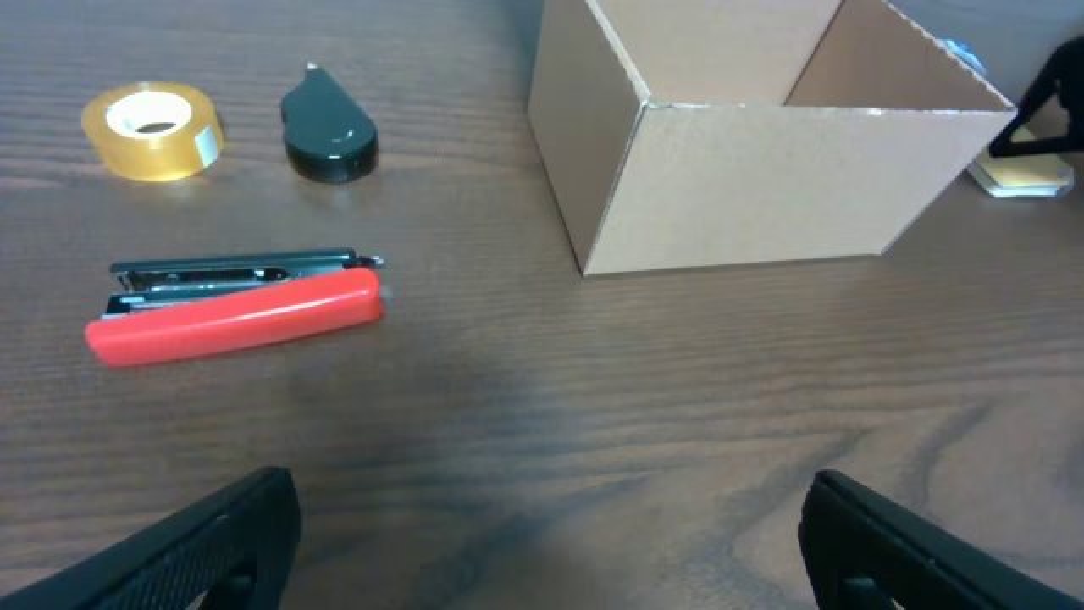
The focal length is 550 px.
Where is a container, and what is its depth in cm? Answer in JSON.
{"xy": [764, 187], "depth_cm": 24.6}
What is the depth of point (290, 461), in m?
0.200
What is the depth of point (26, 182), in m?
0.251
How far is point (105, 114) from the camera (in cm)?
25.8
